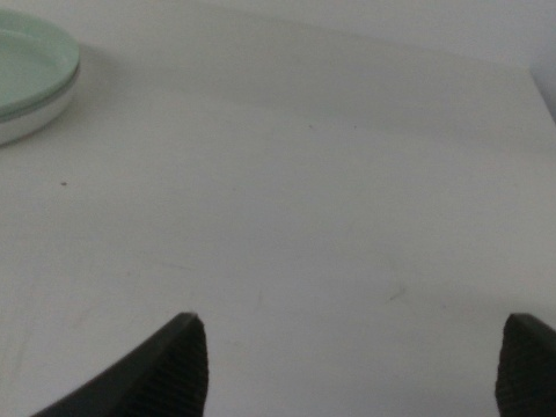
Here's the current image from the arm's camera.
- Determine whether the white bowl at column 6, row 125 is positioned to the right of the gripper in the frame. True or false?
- False.
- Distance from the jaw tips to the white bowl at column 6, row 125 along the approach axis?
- 0.239 m.
